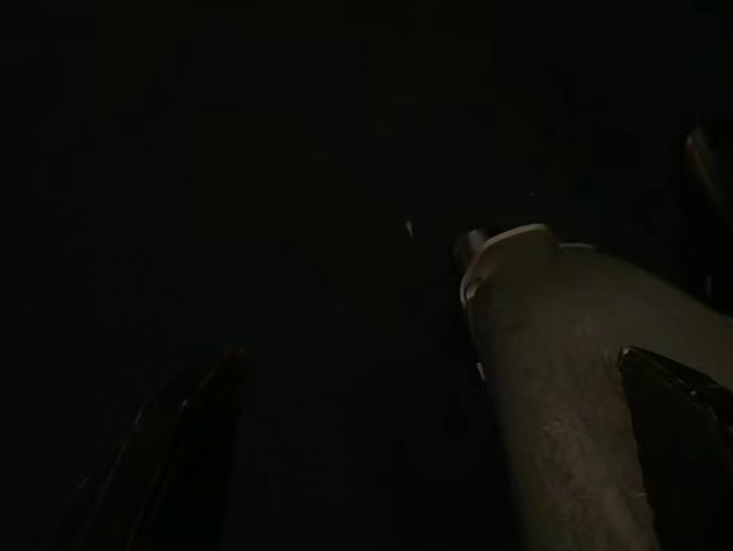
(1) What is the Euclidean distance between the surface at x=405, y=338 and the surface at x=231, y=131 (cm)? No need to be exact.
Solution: roughly 22 centimetres
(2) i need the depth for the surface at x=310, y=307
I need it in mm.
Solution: Close to 515 millimetres.
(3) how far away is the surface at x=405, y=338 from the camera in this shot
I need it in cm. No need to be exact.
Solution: 51 centimetres or so.
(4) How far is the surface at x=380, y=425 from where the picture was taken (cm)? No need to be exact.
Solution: The camera is 50 centimetres from the surface at x=380, y=425.
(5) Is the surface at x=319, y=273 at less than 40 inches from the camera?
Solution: yes
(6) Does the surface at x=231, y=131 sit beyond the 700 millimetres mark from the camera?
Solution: no
